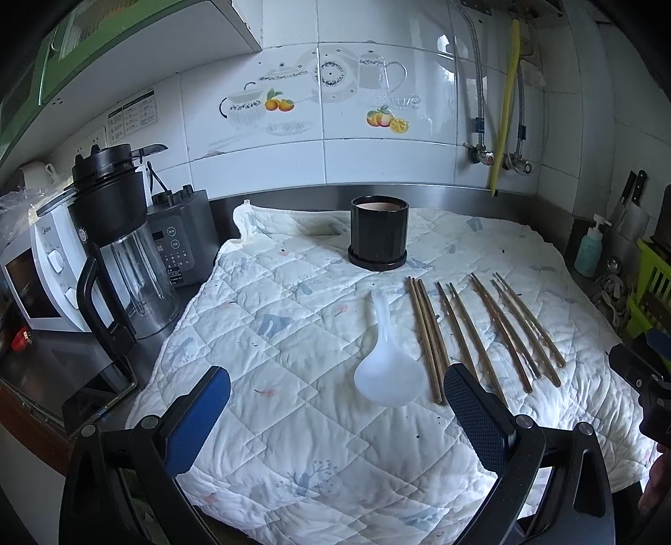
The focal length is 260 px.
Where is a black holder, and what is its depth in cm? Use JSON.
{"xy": [378, 218], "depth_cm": 41.2}
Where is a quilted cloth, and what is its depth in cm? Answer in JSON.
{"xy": [301, 460], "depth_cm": 19.8}
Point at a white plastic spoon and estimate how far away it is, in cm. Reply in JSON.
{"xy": [388, 377], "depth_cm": 27.1}
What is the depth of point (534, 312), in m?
0.331
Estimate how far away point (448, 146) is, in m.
0.532
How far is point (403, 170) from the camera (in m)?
0.570
